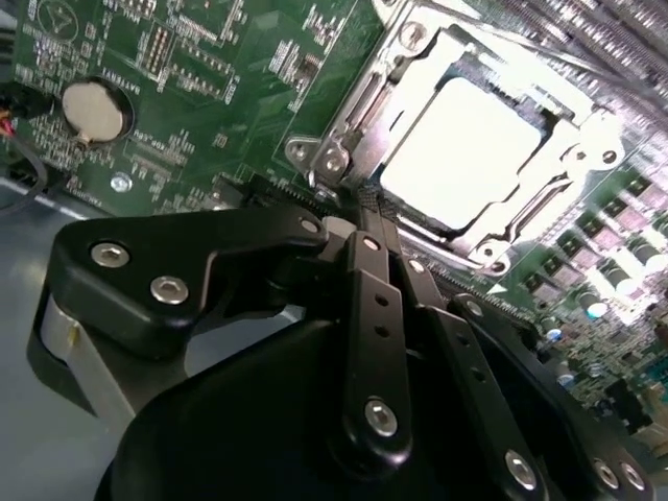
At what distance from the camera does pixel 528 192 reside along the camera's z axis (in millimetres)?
147

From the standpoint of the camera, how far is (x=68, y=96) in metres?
0.136

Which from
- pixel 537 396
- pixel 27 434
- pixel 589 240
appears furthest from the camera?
pixel 27 434

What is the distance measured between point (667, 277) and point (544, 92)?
0.103 m

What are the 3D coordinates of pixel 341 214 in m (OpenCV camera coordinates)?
(0.004, -0.013, 0.155)

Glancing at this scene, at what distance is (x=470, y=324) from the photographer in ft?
0.359

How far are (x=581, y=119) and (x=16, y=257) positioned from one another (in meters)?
0.198

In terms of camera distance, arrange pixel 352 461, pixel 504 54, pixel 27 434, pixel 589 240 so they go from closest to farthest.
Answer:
pixel 352 461, pixel 504 54, pixel 589 240, pixel 27 434

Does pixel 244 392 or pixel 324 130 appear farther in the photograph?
pixel 324 130

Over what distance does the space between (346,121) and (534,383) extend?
0.308ft

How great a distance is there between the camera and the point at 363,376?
0.227 ft

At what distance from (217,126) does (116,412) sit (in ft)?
0.345

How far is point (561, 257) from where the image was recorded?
166 mm

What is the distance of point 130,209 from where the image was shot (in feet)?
0.539

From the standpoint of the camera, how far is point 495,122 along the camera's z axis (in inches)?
5.19

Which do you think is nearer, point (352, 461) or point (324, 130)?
point (352, 461)

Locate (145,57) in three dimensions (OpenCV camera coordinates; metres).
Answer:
(-0.061, -0.062, 0.134)

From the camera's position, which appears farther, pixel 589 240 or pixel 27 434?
pixel 27 434

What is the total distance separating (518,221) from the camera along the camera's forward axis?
0.507 feet

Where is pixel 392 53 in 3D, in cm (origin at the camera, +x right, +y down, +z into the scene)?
(1.8, -5.9, 12.5)

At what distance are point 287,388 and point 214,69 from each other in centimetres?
10.9

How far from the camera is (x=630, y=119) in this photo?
0.446 feet

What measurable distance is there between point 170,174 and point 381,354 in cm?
11.6
